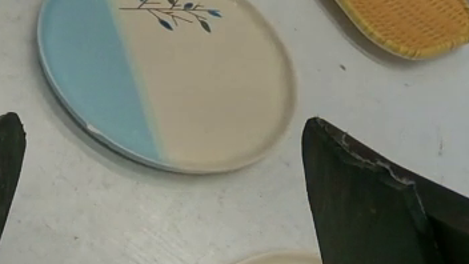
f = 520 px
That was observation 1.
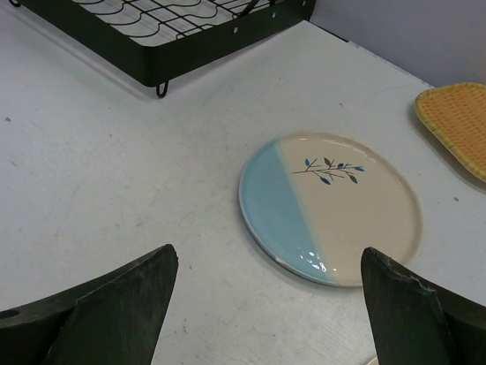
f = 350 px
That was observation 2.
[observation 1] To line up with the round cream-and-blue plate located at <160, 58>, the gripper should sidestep left.
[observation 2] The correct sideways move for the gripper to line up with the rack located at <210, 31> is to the left.
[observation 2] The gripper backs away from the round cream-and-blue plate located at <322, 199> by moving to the left.
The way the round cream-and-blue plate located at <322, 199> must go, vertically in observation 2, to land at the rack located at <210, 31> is up.
